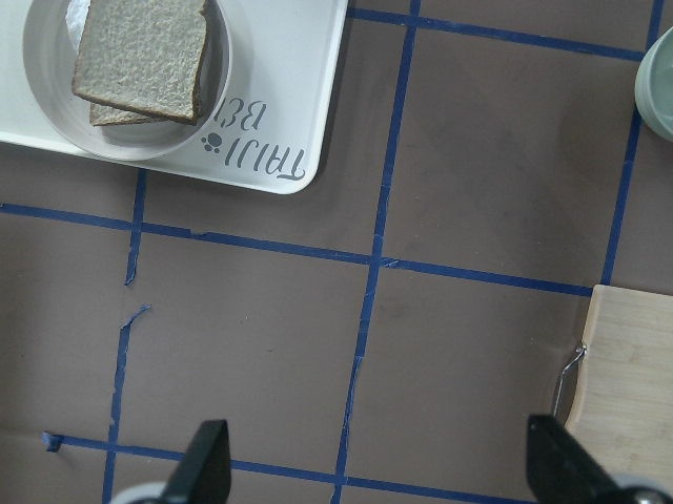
Is pixel (312,372) in excess of 24 centimeters from the lens?
yes
Is pixel (300,257) in excess of 68 centimeters from the lens?
no
Is pixel (584,341) in excess of 100 centimeters from the lens?
no
Is pixel (512,198) in excess of 23 centimeters from the lens?
yes
Is pixel (134,85) in excess of 30 centimeters from the lens?
yes
Is pixel (616,57) in excess of 100 centimeters from the lens?
no
Has pixel (186,365) got more than 100 centimeters of space between it and the camera?
no
